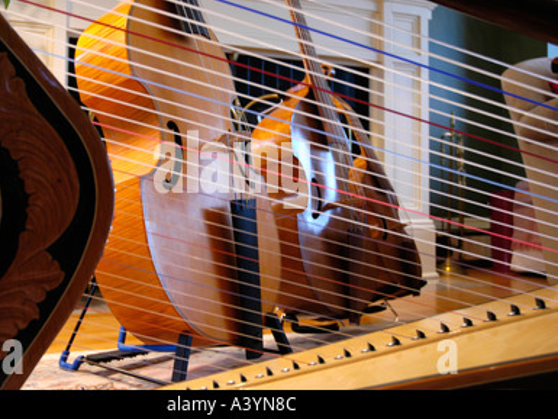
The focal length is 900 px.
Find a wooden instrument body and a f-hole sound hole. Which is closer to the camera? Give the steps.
Wooden instrument body: at (331, 218), depth ≈ 332.2 cm
F-hole sound hole: at (178, 157), depth ≈ 256.5 cm
Comparison: 256.5 < 332.2
Answer: f-hole sound hole
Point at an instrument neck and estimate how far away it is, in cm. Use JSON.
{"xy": [318, 77], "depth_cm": 342.5}
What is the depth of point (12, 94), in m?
1.728
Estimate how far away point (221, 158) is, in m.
2.666
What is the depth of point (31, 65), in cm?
173.9
